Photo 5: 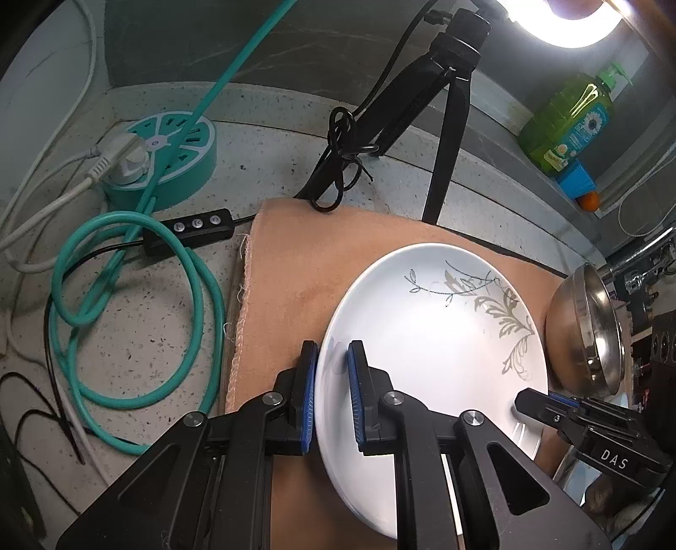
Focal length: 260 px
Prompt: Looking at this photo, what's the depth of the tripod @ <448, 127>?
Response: 13.8 centimeters.

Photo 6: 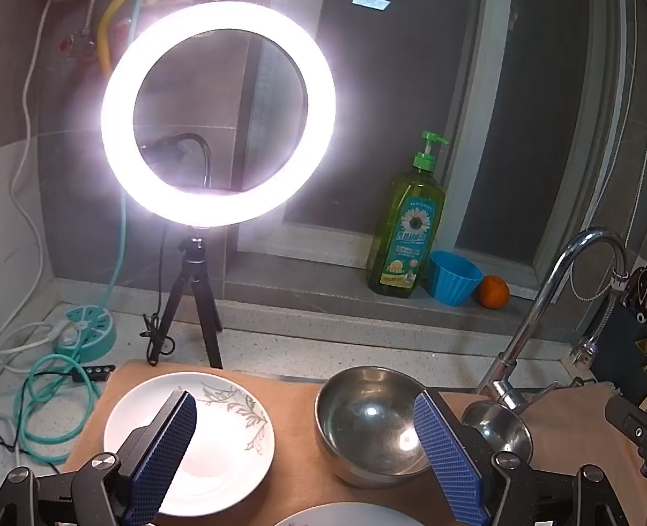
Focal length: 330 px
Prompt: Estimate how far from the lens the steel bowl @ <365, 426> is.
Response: 33.1 centimeters.

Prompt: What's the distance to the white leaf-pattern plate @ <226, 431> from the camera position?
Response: 31.6 centimeters.

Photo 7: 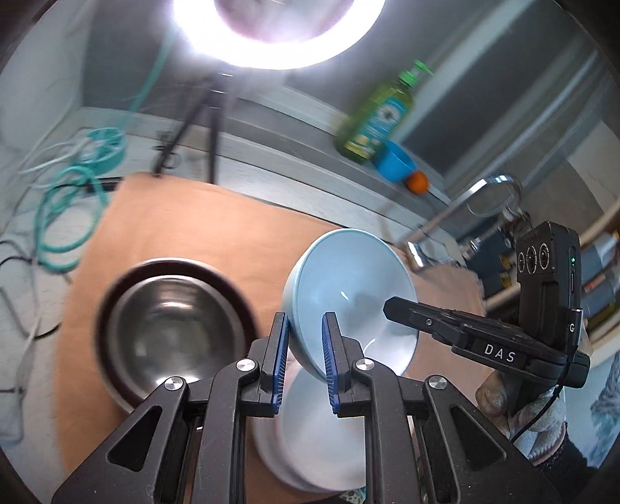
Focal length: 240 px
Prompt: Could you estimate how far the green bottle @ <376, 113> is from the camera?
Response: 39.6 centimeters.

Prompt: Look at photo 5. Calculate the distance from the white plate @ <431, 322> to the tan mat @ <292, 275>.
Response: 9.4 centimeters.

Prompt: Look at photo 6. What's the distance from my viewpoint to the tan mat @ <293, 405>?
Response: 37.5 centimeters.

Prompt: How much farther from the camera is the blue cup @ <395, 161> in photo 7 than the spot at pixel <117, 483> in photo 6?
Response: 44.5 centimeters.

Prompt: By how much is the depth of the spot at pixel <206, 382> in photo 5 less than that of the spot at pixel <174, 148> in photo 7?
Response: 15.0 centimeters.

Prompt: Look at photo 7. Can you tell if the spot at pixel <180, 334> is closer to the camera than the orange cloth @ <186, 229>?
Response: Yes.

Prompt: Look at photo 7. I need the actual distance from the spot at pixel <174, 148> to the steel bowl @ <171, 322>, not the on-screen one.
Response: 25.5 centimeters.

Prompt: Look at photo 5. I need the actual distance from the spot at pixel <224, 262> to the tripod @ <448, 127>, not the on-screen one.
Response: 18.1 centimeters.

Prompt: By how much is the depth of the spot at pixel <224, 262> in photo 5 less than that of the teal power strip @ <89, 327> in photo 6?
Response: 24.1 centimeters.

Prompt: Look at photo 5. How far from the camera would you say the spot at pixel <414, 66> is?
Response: 11.3 centimeters.

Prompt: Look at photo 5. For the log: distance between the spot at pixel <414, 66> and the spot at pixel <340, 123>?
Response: 6.2 centimeters.

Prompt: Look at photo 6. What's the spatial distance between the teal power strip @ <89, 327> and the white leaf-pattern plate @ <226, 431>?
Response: 29.3 centimeters.

